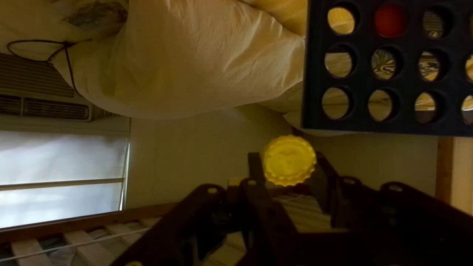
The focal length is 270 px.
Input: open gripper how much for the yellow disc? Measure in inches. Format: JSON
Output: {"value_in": 1.2}
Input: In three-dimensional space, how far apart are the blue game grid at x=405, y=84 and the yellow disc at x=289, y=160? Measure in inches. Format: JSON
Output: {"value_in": 4.8}
